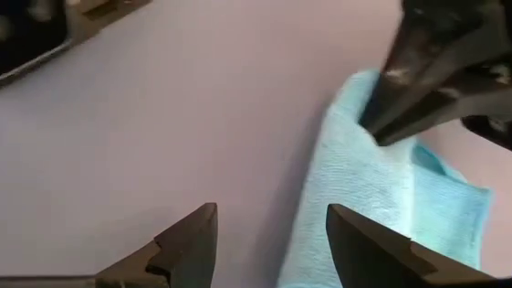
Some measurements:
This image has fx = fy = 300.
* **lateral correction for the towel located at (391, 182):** Right
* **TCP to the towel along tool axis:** 2.8 inches
